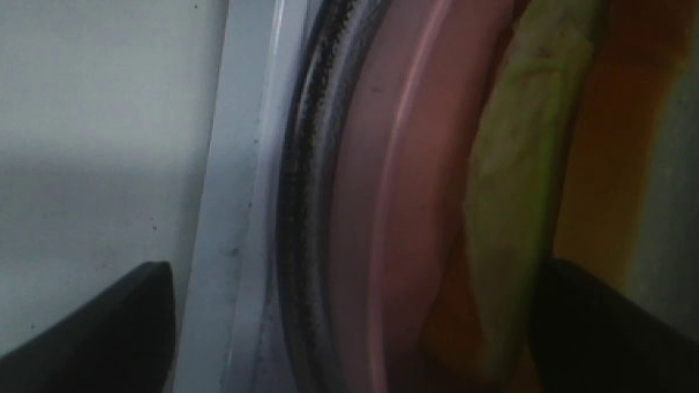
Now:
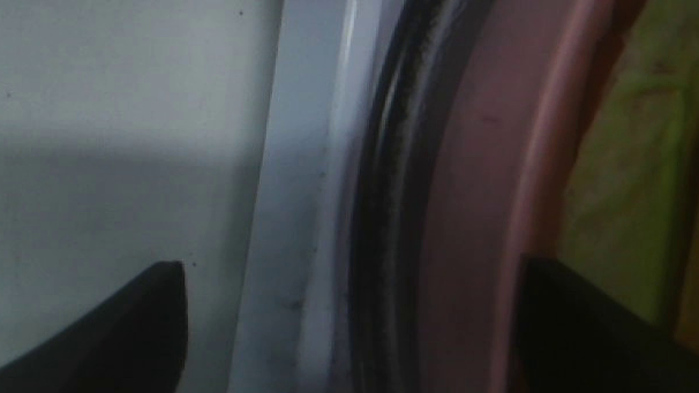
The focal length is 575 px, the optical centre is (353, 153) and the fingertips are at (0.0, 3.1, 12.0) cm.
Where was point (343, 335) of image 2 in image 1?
[274, 280]
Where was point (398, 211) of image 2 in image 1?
[319, 173]
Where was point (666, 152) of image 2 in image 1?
[546, 124]
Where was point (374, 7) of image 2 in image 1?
[300, 0]
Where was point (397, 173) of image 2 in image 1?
[317, 140]
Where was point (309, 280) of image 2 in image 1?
[245, 230]
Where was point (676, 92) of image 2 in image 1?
[555, 74]
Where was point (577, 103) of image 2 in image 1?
[478, 82]
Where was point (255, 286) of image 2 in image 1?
[203, 241]
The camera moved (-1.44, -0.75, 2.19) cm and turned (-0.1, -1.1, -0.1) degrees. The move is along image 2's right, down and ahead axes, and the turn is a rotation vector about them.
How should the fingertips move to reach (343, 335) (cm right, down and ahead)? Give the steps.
In image 1: (274, 280)
Lens distortion: small
With the camera's turn undone = (274, 280) rotated by (0.1, 1.1, 0.1) degrees = (285, 279)
Shift in x = 285 - 343 = -58 px
Pixels from centre = 285 - 353 = -68 px
Depth = (focal length * move right - pixels from centre * move ahead) / shift = (575 * (-1.44) - (-68) * 2.19) / (-58) = (-828 - (-148.92)) / (-58) = -679.08 / (-58) = 11.7 cm
Right of the camera = (x - centre x) * depth / focal length = (343 - 353) * 11.7 / 575 = -0.2 cm
Down from the camera = (y - centre y) * depth / focal length = (335 - 153) * 11.7 / 575 = 3.7 cm
From the fingertips = (right, down, depth) - fingertips = (-0.2, 3.7, 11.7) - (0.0, 3.1, 12.0) = (-0.2, 0.6, -0.3) cm
Between the fingers? yes
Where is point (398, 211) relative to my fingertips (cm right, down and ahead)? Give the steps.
In image 1: (319, 173)
Lens distortion: small
With the camera's turn undone = (319, 173) rotated by (0.1, 1.1, 0.1) degrees = (330, 172)
Shift in x = 330 - 398 = -68 px
Pixels from centre = 330 - 353 = -23 px
Depth = (focal length * move right - pixels from centre * move ahead) / shift = (575 * (-1.44) - (-23) * 2.19) / (-68) = (-828 - (-50.37)) / (-68) = -777.63 / (-68) = 11.4 cm
Right of the camera = (x - centre x) * depth / focal length = (398 - 353) * 11.4 / 575 = 0.9 cm
Down from the camera = (y - centre y) * depth / focal length = (211 - 153) * 11.4 / 575 = 1.1 cm
From the fingertips = (right, down, depth) - fingertips = (0.9, 1.1, 11.4) - (0.0, 3.1, 12.0) = (0.9, -2.0, -0.6) cm
Between the fingers? no
